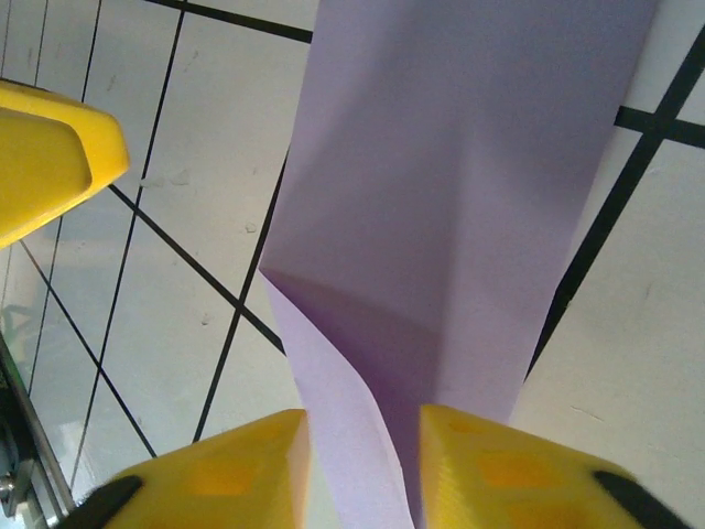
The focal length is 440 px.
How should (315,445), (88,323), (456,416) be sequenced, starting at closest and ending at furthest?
(456,416)
(315,445)
(88,323)

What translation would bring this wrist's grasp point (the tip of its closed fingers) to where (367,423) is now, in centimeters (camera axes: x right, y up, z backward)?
(0.2, -1.1, -3.6)

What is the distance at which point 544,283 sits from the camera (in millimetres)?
99

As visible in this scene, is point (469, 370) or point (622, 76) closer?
point (622, 76)

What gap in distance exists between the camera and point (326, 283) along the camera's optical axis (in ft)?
0.47

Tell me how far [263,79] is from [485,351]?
0.408ft

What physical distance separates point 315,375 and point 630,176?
103 mm

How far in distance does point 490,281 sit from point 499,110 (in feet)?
0.14

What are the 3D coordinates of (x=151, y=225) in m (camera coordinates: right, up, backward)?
(-0.100, 0.022, -0.215)

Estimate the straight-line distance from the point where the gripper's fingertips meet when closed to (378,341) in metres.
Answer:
0.04

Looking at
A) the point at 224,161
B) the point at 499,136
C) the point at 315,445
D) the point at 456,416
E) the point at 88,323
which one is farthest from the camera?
the point at 88,323

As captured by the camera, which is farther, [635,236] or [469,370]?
[469,370]

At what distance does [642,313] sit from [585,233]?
20 millimetres

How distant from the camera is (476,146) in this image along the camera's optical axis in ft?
0.36

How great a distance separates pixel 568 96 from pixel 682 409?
68mm

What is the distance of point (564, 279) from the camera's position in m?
0.10

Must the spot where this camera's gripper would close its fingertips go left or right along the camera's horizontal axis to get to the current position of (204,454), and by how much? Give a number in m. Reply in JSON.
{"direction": "left", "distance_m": 0.026}

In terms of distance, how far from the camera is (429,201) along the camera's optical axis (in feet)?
0.39

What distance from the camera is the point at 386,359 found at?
0.414 ft

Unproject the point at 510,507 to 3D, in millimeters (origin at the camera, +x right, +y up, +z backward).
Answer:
(21, -31, -57)

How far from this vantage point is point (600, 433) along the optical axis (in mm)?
92

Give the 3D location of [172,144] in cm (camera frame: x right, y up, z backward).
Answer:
(-8.4, 5.8, -20.3)

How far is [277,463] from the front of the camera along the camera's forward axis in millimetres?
67

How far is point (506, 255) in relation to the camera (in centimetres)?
10.5

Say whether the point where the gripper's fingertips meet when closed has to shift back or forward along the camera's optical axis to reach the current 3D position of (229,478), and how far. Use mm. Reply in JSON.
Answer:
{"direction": "back", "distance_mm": 22}

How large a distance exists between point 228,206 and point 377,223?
0.244 ft

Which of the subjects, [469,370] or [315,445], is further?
[315,445]
